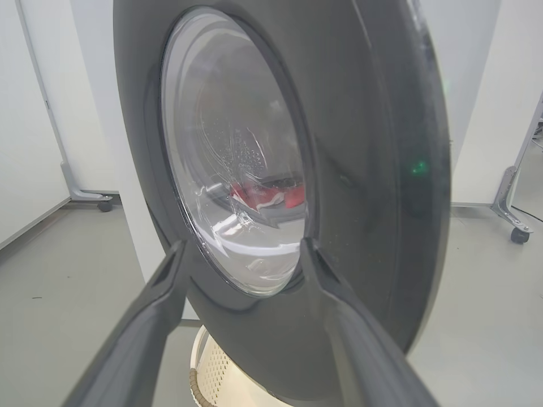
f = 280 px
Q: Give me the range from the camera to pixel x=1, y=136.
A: about 865 mm
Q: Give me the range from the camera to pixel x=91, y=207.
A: about 1288 mm
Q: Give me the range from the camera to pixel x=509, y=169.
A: about 1105 mm
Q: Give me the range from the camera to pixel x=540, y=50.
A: about 906 mm
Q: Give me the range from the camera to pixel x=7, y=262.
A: about 880 mm
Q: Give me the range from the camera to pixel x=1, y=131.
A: about 861 mm
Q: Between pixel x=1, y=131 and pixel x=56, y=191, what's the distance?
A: about 342 mm
